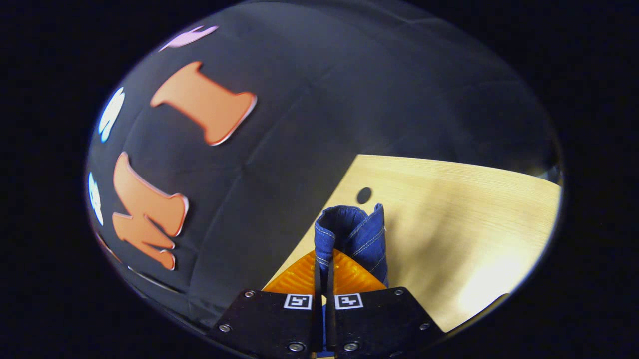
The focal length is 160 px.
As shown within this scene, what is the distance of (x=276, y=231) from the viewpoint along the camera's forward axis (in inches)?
16.84

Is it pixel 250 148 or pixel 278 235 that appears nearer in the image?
pixel 250 148

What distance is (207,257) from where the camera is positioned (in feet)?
1.11

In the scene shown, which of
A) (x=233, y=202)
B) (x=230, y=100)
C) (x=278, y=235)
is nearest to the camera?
(x=230, y=100)

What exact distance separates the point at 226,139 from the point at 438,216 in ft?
1.47

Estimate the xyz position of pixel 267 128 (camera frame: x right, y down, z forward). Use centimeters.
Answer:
(-11.6, -13.6, 32.1)

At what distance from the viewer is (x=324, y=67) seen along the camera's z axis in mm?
305

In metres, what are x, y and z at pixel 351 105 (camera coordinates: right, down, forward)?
(0.083, -0.239, 0.384)

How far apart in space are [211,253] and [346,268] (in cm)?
44.1

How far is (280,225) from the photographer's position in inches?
16.92

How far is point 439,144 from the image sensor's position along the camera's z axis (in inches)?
16.71

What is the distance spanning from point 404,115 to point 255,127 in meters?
0.41

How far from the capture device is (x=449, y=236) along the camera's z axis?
18.3cm

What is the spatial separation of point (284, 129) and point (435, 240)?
1.296 feet

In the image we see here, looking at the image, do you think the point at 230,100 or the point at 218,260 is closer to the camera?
the point at 230,100

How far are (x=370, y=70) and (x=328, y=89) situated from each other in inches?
5.41

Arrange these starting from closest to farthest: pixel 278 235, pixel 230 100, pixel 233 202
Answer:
pixel 230 100
pixel 233 202
pixel 278 235

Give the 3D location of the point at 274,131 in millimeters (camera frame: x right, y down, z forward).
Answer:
(-102, -132, 331)

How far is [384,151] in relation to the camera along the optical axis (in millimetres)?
486

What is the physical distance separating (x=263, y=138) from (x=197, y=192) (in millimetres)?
205

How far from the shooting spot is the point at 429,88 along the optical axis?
306 mm

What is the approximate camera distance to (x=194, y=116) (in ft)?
0.74
